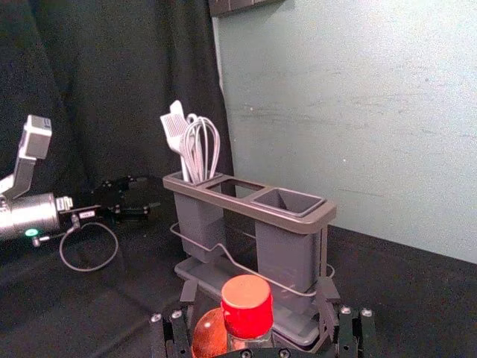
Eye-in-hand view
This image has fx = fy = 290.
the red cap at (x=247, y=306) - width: 29 mm
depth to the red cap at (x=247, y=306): 154 mm
